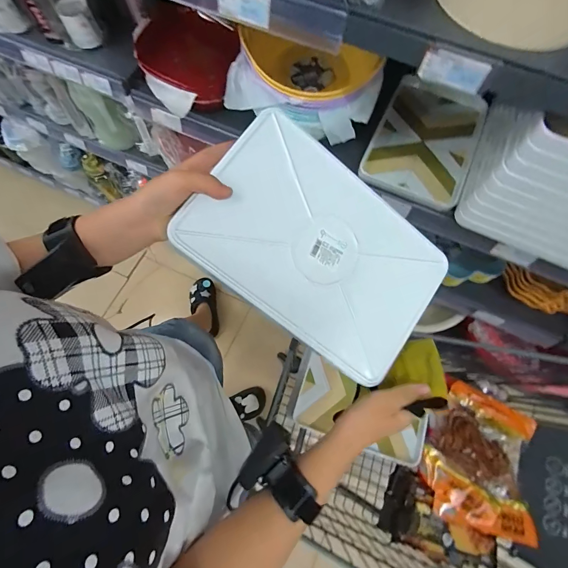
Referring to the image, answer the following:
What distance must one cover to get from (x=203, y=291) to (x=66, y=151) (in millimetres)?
684

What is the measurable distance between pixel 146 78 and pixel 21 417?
66.9 cm

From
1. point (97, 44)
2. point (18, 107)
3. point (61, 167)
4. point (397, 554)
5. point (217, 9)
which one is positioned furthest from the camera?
point (61, 167)

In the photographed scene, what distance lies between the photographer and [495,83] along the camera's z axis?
1.259 ft

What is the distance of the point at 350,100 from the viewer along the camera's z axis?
21.18 inches

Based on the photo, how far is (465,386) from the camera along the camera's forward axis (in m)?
0.799

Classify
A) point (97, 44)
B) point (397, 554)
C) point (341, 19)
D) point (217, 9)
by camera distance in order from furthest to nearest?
point (97, 44), point (397, 554), point (217, 9), point (341, 19)

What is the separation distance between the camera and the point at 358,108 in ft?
1.783

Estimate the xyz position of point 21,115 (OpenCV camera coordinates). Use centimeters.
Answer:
(-85.8, -55.0, 103.1)

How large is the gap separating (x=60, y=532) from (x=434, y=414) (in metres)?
0.830

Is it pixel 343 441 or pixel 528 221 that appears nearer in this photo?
pixel 343 441

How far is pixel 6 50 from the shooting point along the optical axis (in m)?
0.725

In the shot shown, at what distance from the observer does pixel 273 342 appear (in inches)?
50.07

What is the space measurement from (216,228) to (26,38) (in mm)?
806

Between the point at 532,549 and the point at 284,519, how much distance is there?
0.651 metres

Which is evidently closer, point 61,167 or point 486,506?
point 486,506

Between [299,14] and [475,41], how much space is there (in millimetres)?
220

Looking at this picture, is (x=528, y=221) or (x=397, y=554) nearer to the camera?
(x=528, y=221)

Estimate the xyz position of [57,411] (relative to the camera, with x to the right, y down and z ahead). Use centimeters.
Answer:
(-13.9, 7.8, 19.4)

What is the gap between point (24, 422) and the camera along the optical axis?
0.178 m

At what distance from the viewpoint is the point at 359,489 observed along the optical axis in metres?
0.806

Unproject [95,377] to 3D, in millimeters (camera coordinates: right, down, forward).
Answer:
(-137, 68, 230)

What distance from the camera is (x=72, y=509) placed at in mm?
170
